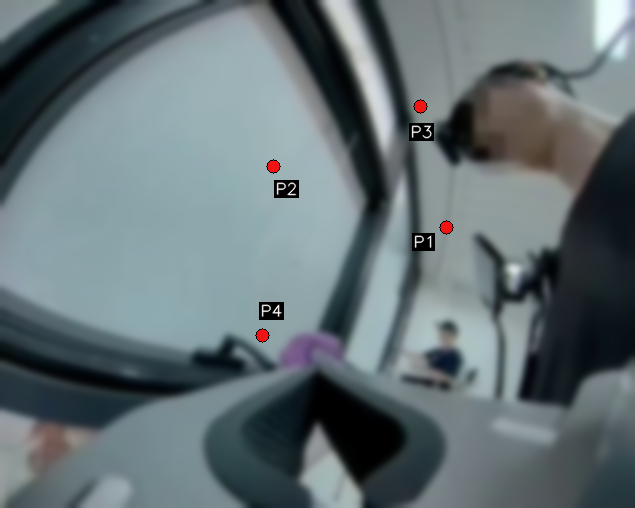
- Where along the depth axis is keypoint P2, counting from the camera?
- 42.6cm
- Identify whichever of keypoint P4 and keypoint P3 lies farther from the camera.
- keypoint P3
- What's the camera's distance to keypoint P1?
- 214.7cm
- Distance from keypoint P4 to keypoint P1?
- 244.8cm
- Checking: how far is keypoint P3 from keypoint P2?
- 140.1cm
